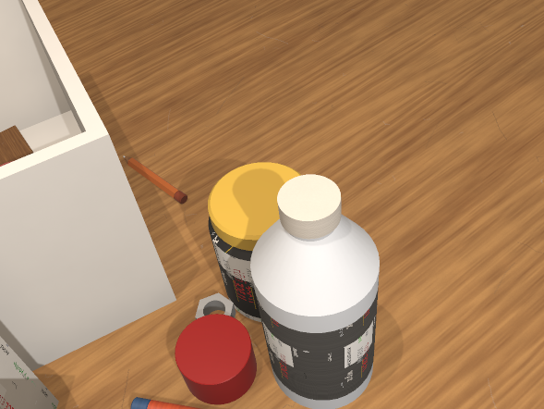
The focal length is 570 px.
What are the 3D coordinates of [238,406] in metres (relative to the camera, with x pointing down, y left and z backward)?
(0.134, 0.022, -0.376)

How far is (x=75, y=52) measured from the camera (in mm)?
698

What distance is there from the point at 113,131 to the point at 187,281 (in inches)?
8.53

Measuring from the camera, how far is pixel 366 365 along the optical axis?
0.352 meters

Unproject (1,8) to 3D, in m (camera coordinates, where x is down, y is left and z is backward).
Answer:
(-0.181, 0.251, -0.511)

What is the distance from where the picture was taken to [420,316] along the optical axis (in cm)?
40.8

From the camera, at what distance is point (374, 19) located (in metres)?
0.671

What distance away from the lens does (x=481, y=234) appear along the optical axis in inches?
17.74

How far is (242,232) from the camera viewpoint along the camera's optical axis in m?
0.345

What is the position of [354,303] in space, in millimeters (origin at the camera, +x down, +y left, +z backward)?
(49, -41, -287)

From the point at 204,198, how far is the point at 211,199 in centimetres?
14.2

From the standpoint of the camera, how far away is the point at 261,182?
1.218ft

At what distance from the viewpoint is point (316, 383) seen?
0.341 m

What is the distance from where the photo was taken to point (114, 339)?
0.419 metres
